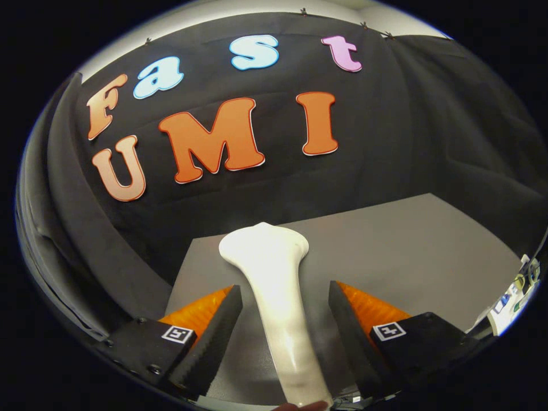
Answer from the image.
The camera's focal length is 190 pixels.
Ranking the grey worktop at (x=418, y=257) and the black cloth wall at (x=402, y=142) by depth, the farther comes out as the black cloth wall.
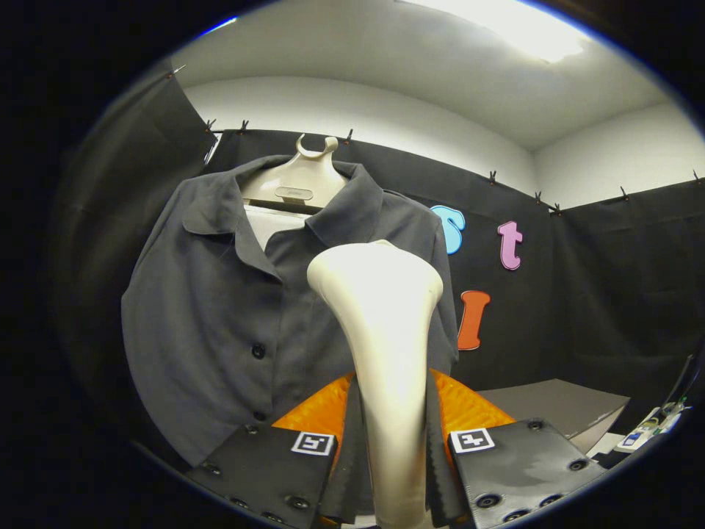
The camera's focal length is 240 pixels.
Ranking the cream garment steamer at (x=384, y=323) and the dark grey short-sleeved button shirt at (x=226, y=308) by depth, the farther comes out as the dark grey short-sleeved button shirt.
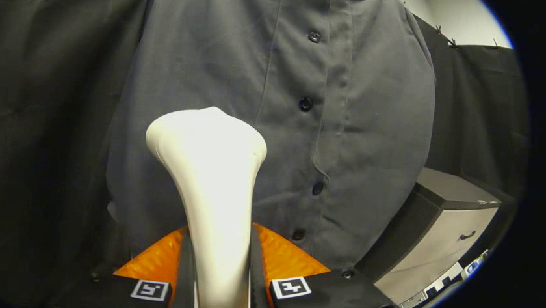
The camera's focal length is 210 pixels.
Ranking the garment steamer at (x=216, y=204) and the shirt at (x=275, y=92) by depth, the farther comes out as the shirt.
